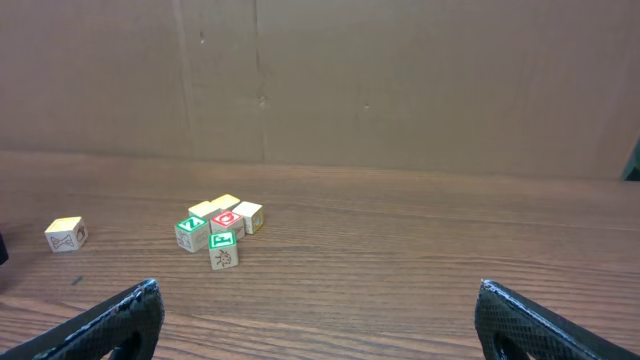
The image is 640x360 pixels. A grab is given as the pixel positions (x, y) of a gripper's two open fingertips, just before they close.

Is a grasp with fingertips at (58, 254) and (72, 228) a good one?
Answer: Yes

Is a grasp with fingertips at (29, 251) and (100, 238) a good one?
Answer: Yes

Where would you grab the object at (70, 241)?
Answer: [[40, 247], [95, 236]]

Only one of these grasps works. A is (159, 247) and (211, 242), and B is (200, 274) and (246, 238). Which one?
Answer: B

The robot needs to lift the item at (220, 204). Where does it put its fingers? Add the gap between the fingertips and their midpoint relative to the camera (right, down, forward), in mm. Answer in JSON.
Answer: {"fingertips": [[170, 247], [243, 249]], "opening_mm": 89, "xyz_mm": [-134, 85, 393]}

